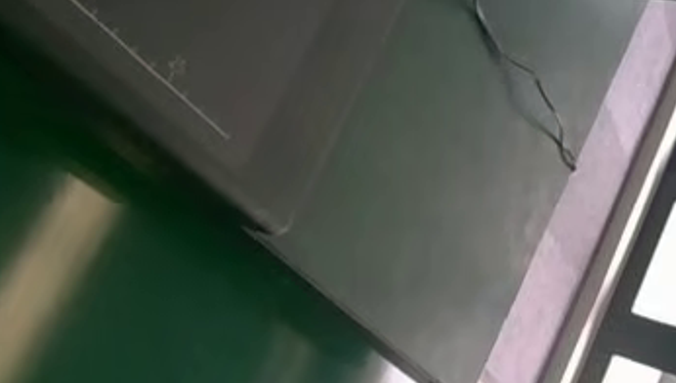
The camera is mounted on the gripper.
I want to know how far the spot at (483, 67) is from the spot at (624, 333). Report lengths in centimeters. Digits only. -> 166.1
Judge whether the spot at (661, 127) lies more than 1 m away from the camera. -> Yep
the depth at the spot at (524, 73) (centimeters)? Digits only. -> 57.9
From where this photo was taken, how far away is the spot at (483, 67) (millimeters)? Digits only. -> 544
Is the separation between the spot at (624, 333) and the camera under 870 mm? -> Nope
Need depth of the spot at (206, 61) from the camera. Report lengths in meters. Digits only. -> 0.338
